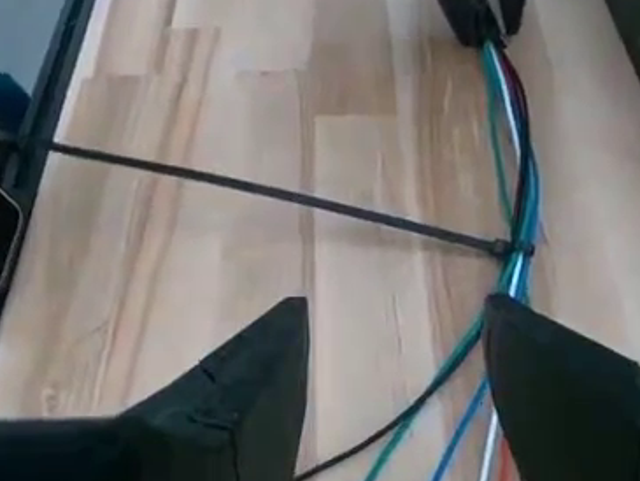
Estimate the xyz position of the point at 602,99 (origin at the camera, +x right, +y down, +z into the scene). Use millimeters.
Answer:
(147, -74, 287)

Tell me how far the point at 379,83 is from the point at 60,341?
0.20 m

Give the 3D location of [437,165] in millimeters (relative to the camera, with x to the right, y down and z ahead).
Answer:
(58, -37, 277)

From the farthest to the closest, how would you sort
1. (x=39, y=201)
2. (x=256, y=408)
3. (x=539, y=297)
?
1. (x=39, y=201)
2. (x=539, y=297)
3. (x=256, y=408)

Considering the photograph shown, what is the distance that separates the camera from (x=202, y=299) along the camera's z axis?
0.837 ft

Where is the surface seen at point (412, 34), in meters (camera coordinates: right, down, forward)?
(0.054, -0.119, 0.320)

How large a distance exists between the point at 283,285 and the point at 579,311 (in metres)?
0.13

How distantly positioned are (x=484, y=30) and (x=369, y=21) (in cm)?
6.8

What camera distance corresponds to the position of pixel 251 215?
0.897ft

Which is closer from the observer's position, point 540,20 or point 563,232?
point 563,232

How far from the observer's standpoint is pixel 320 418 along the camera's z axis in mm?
227

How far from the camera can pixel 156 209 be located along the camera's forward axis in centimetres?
27.9

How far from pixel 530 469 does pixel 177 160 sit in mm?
243

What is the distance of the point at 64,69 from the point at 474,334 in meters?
0.27

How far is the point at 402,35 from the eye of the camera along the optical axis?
1.051 feet

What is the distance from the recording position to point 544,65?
301mm

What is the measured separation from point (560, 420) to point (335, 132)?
231 millimetres

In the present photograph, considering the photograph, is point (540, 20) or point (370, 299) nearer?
point (370, 299)

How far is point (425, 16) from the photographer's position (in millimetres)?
326

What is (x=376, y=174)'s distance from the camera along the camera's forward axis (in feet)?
0.91

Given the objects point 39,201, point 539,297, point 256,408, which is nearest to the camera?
point 256,408

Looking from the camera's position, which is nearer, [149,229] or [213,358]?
[213,358]

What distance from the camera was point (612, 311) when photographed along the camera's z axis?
235 mm
